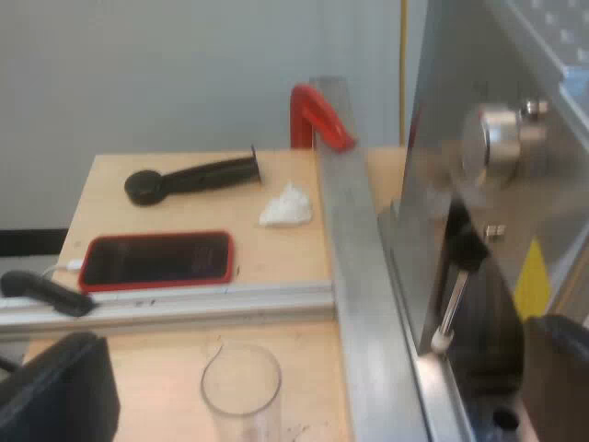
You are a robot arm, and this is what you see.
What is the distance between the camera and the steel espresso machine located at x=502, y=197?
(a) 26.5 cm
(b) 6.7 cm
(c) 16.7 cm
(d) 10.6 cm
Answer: a
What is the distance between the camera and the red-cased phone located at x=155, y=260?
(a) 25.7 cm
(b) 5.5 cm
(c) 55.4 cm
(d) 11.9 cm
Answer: c
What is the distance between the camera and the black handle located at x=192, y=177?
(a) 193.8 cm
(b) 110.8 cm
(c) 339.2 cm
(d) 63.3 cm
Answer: d
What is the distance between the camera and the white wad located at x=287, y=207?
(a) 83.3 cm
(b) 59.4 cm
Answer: b
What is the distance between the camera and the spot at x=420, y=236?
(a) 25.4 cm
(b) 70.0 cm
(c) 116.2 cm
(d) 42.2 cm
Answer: d
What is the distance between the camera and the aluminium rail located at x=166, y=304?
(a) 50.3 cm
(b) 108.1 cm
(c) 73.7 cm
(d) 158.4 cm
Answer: a
